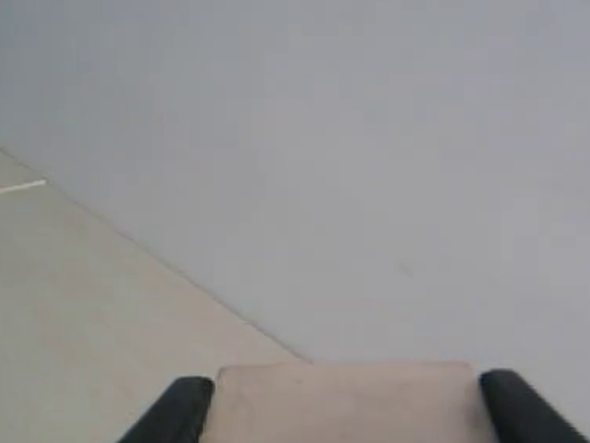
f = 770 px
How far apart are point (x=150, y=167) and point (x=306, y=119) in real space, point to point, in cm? 23.7 centimeters.
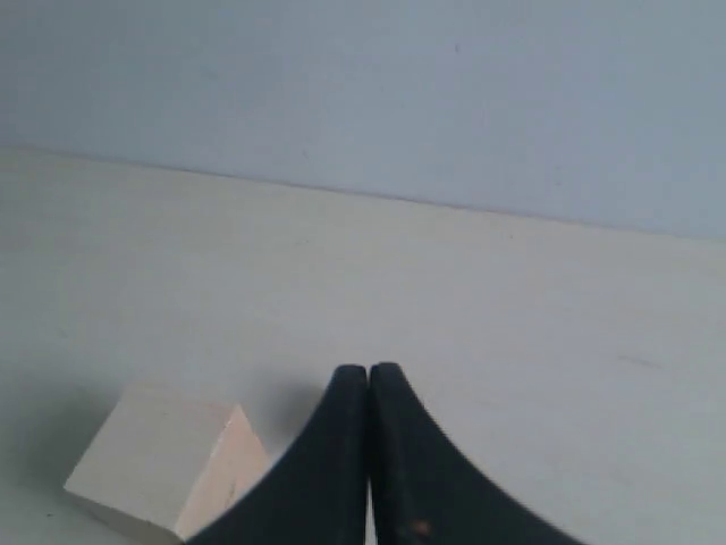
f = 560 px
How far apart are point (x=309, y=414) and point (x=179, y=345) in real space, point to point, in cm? 13.9 centimeters.
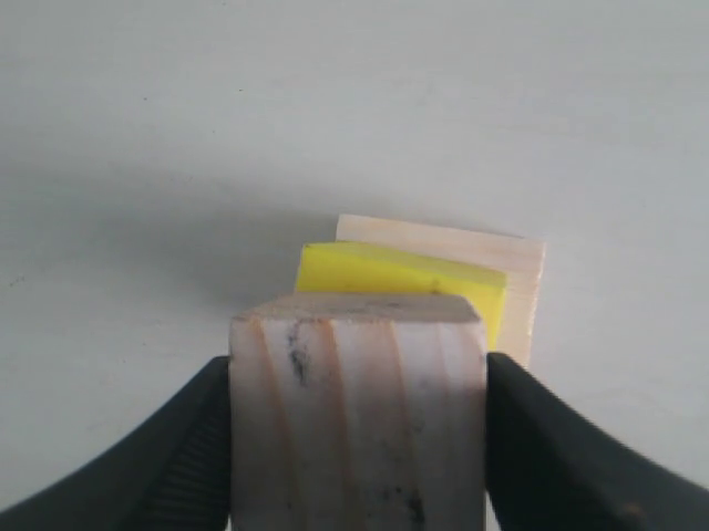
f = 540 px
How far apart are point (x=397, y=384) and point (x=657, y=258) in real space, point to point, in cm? 21.5 centimeters.
